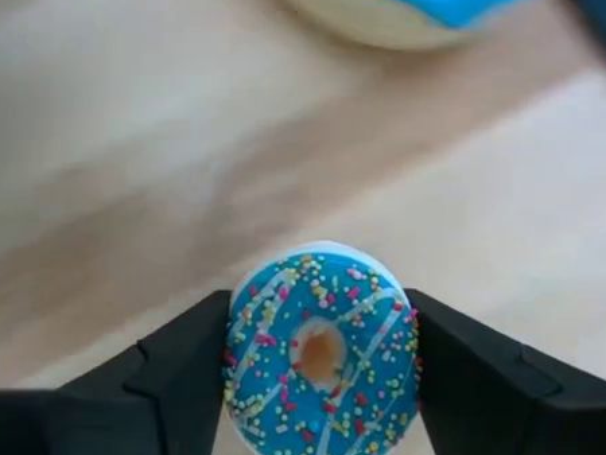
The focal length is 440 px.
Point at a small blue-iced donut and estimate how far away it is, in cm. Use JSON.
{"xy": [322, 364], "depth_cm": 8.9}
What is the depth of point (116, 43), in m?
0.138
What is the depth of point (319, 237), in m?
0.137
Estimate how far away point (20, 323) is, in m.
0.125
